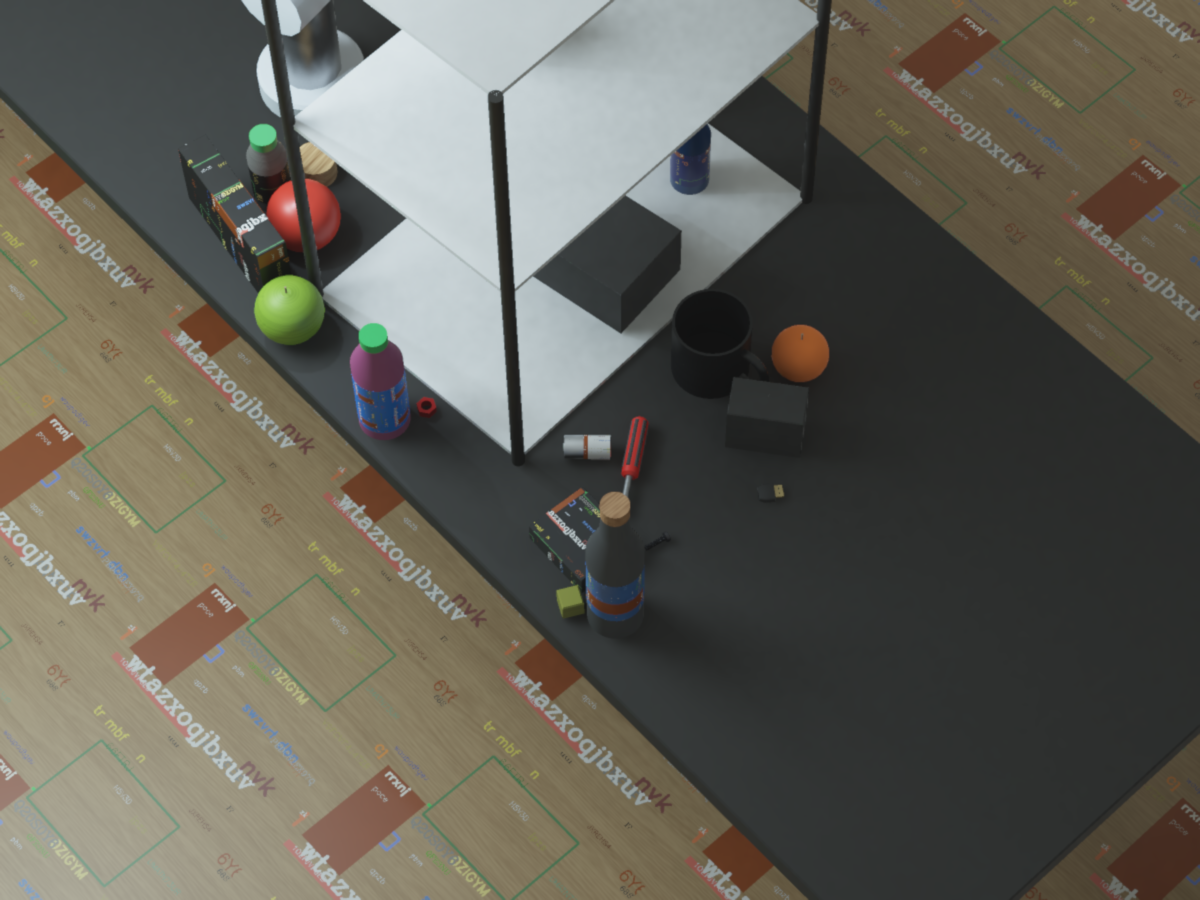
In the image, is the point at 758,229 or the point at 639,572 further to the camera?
the point at 758,229

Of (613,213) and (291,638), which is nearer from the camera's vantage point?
(613,213)

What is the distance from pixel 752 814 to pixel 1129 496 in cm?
55.6

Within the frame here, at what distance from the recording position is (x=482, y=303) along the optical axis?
124.77 inches

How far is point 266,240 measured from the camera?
3105 millimetres

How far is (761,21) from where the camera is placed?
2967 mm

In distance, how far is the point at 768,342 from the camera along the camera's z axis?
314.7 centimetres

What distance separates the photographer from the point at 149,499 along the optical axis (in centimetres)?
385.3

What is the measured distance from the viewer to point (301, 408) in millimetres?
3925

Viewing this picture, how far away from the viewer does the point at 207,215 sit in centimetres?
321.2

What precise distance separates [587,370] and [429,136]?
36.5cm

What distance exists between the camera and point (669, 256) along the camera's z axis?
10.292ft

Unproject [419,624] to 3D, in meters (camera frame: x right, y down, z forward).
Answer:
(-0.240, 0.232, 3.752)

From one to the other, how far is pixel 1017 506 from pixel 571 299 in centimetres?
54.7

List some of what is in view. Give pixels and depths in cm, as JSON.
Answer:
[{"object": "bottle", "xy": [266, 164], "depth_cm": 316.9}]

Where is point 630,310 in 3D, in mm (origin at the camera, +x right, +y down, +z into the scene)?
(34, -154, 3129)

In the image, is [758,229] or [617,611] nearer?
[617,611]

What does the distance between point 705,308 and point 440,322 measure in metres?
0.299
